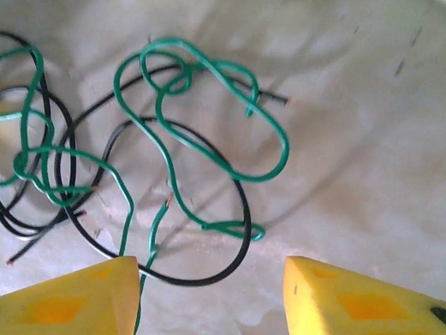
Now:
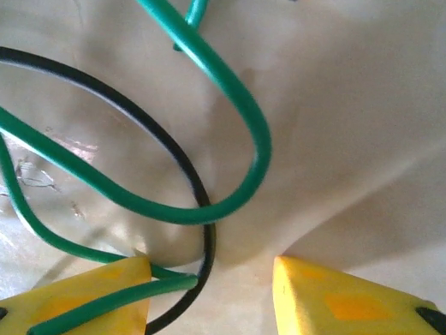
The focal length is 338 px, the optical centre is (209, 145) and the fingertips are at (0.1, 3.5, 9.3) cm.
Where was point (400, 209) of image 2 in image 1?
[363, 201]
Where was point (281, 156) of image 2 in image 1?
[292, 171]
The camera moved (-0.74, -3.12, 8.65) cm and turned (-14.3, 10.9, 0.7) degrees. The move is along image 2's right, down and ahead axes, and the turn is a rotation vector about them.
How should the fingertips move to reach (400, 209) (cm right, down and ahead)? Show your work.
Same point in image 1: (363, 201)
Lens distortion: small
Corrected for the turn = (363, 201) rotated by (14.3, -10.9, -0.7) degrees = (290, 114)
Shift in x = 290 − 400 = -110 px
Pixels from centre = 290 − 209 = 81 px
Depth = (focal length × move right − pixels from centre × move ahead) ÷ shift = (338 × (-0.74) − 81 × 8.65) ÷ (-110) = (-250.12 − 700.65) ÷ (-110) = -950.77 ÷ (-110) = 8.6 cm
Right of the camera = (x − centre x) × depth ÷ focal length = (400 − 209) × 8.6 ÷ 338 = 4.9 cm
Down from the camera = (y − centre y) × depth ÷ focal length = (209 − 145) × 8.6 ÷ 338 = 1.6 cm
From the fingertips = (right, down, depth) − fingertips = (4.9, 1.6, 8.6) − (0.1, 3.5, 9.3) = (4.8, -1.9, -0.7) cm
Between the fingers? no
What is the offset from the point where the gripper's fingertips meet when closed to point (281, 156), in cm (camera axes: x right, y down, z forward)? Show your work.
Same point in image 1: (292, 171)
Lens distortion: small
Corrected for the turn = (292, 171) rotated by (14.3, -10.9, -0.7) degrees = (226, 86)
Shift in y = 86 − 156 = -70 px
Pixels from centre = 86 − 145 = -59 px
Depth = (focal length × move down − pixels from centre × move ahead) ÷ shift = (338 × (-3.12) − (-59) × 8.65) ÷ (-70) = (-1054.56 − (-510.35)) ÷ (-70) = -544.21 ÷ (-70) = 7.8 cm
Right of the camera = (x − centre x) × depth ÷ focal length = (281 − 209) × 7.8 ÷ 338 = 1.7 cm
Down from the camera = (y − centre y) × depth ÷ focal length = (156 − 145) × 7.8 ÷ 338 = 0.3 cm
From the fingertips = (right, down, depth) − fingertips = (1.7, 0.3, 7.8) − (0.1, 3.5, 9.3) = (1.6, -3.2, -1.5) cm
Between the fingers? no
